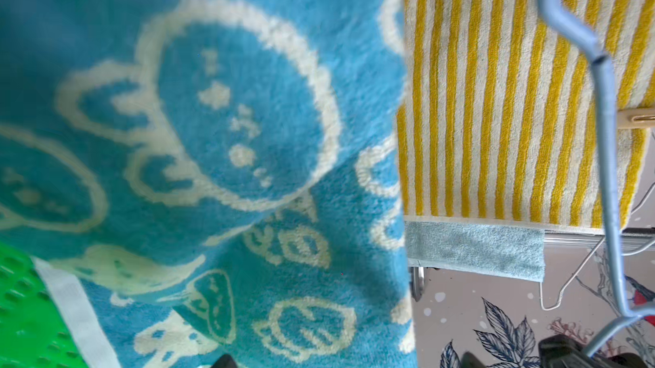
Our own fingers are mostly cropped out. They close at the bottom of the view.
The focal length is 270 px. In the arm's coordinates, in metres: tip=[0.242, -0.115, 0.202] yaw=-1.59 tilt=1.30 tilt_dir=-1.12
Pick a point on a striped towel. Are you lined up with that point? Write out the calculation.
Striped towel: at (498, 153)
Where the gripper would land if lowered straight down: (73, 315)
Gap right in the picture ≈ 0.197 m
Gap up in the picture ≈ 0.097 m
Picture right, in the arm's axes = (cos(yaw), sin(yaw)) = (cos(-1.59), sin(-1.59)) = (-0.019, -1.000)
Picture up, in the arm's axes = (-sin(yaw), cos(yaw)) = (1.000, -0.019)
Move = gap right * picture right + gap up * picture up = 0.197 * (-0.019, -1.000) + 0.097 * (1.000, -0.019) = (0.093, -0.199) m
Target = tip + move = (0.242, -0.115) + (0.093, -0.199) = (0.335, -0.314) m
Distance to move = sqrt(0.093^2 + (-0.199)^2) = 0.220 m
Lined up (within 0.02 m)? 0.220 >= 0.02, so no
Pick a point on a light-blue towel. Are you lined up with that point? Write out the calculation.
Light-blue towel: at (178, 110)
Where the gripper would land if lowered straight down: (73, 315)
Gap right in the picture ≈ -0.041 m, ignoring height (the point only appears right of the landing spot because of the viewpoint)
Gap up in the picture ≈ 0.072 m
Picture right, in the arm's axes = (cos(yaw), sin(yaw)) = (cos(-1.59), sin(-1.59)) = (-0.019, -1.000)
Picture up, in the arm's axes = (-sin(yaw), cos(yaw)) = (1.000, -0.019)
Move = gap right * picture right + gap up * picture up = -0.041 * (-0.019, -1.000) + 0.072 * (1.000, -0.019) = (0.073, 0.040) m
Target = tip + move = (0.242, -0.115) + (0.073, 0.040) = (0.315, -0.075) m
Distance to move = sqrt(0.073^2 + 0.040^2) = 0.083 m
Lined up (within 0.02 m)? 0.083 >= 0.02, so no
